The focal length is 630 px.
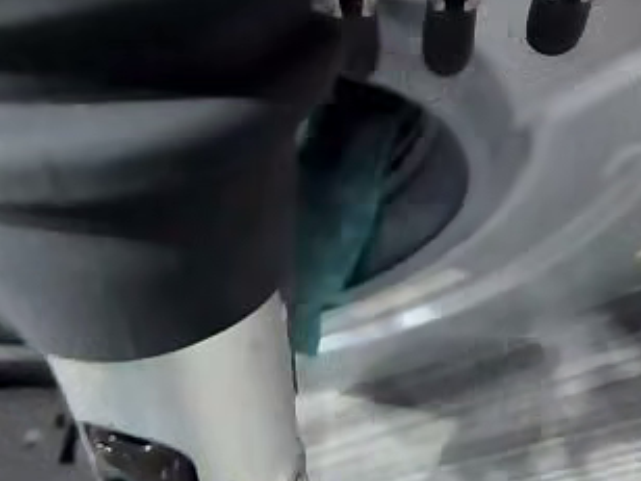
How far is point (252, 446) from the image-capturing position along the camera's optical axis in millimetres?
76

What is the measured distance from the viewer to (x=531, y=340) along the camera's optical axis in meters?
0.597

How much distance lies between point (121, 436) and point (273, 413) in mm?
17

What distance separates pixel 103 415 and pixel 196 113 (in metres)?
0.040

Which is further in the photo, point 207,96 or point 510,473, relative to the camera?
point 510,473

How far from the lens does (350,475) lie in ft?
2.550

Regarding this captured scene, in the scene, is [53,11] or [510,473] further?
[510,473]

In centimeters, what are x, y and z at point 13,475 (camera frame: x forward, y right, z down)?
(40.4, -18.4, 14.1)

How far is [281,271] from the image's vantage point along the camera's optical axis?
7.0cm

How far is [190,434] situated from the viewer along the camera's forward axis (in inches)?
2.87

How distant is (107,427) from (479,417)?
0.654m

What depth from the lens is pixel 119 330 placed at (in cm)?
6.6

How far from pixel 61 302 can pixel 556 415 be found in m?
0.640

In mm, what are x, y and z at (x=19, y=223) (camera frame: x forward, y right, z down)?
(58, -27, -2)

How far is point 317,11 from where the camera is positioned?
6.1cm

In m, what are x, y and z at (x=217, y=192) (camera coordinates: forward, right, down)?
(0.056, -0.009, -0.004)

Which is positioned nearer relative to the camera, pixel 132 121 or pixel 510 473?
pixel 132 121

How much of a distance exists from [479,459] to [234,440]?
0.657m

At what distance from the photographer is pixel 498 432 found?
2.175ft

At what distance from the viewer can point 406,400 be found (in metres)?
0.740
